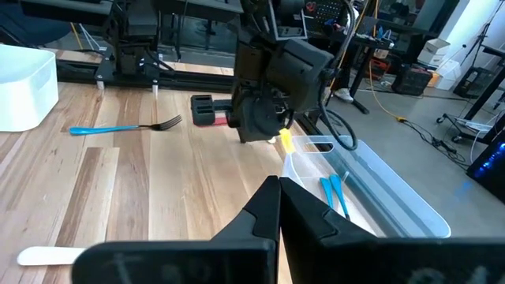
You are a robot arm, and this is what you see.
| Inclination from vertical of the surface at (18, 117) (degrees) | 2 |
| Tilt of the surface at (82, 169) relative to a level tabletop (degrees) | 0 |
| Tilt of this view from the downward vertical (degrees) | 57 |
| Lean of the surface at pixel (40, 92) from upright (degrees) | 3 |
